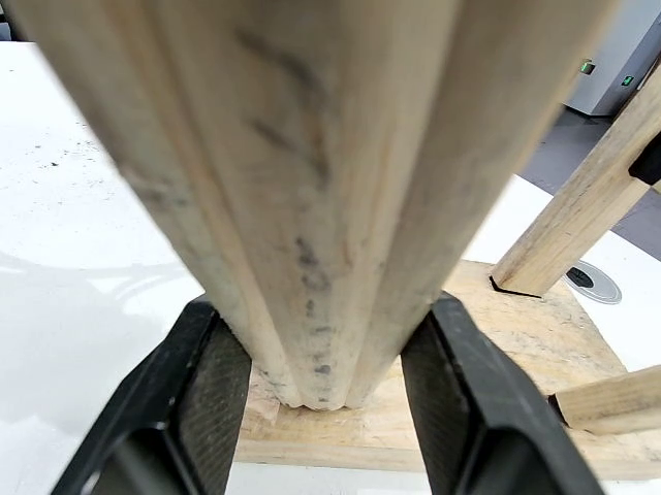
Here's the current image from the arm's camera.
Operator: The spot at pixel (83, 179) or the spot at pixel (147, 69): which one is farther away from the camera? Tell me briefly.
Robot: I'd go with the spot at pixel (83, 179).
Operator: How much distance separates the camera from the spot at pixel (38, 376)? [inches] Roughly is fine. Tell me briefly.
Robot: Its depth is about 6 inches.
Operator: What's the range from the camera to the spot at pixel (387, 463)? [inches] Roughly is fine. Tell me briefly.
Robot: I'd estimate 5 inches.
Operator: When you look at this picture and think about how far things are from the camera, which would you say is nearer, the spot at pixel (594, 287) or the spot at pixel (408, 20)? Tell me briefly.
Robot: The spot at pixel (408, 20) is the nearer one.
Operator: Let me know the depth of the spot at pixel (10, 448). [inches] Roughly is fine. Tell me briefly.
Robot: Close to 5 inches.
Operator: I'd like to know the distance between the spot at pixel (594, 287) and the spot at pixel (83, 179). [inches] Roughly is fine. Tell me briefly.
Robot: Roughly 16 inches in a straight line.
